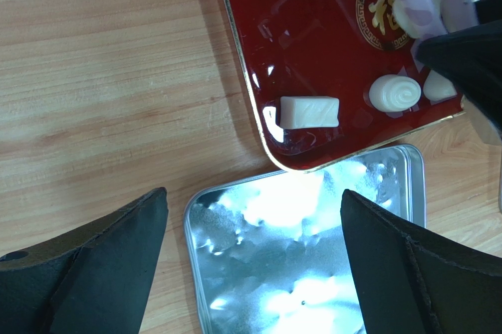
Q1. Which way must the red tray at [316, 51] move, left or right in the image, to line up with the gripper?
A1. Left

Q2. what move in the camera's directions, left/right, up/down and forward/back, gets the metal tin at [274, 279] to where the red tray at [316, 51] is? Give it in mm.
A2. Right: 27 millimeters, up: 158 millimeters and back: 22 millimeters

